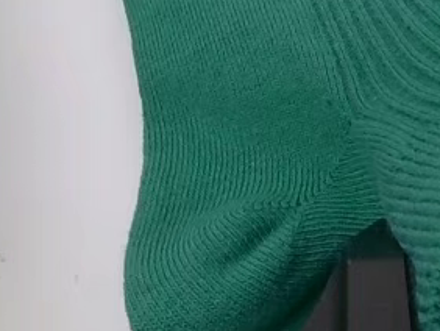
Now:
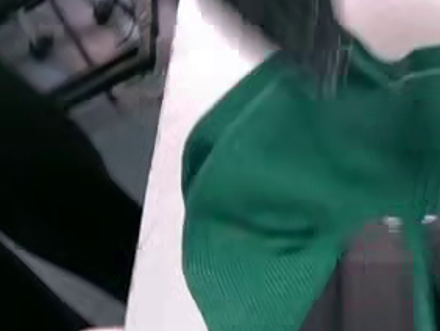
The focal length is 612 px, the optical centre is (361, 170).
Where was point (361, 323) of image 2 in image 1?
on the gripper
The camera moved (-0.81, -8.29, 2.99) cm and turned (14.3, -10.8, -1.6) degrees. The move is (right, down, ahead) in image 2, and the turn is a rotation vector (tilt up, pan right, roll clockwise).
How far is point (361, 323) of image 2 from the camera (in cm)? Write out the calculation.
Same point in image 1: it moves with the camera, so can't triangulate
Depth ~ 6.7 cm
